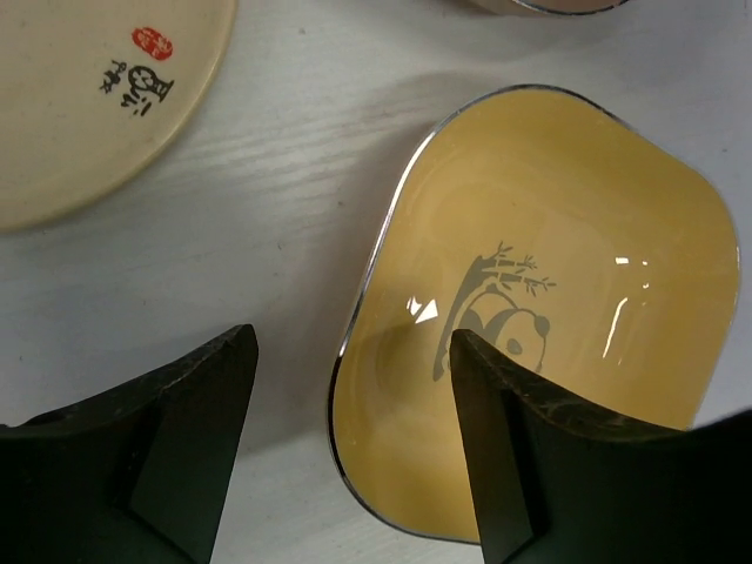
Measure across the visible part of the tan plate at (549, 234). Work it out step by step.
True span ≈ 13.5 cm
Opposite edges: (369, 267), (703, 391)
Span in the image = √((703 - 369)² + (391 - 267)²) = 356 px
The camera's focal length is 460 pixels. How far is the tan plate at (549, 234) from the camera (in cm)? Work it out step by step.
Depth = focal length × true span / span in the image = 460 × 13.5 / 356 = 17.4 cm
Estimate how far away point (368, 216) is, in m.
0.158
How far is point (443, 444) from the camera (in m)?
0.177
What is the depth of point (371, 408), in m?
0.166
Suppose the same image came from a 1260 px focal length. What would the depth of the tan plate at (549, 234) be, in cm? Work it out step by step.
Depth = focal length × true span / span in the image = 1260 × 13.5 / 356 = 47.8 cm
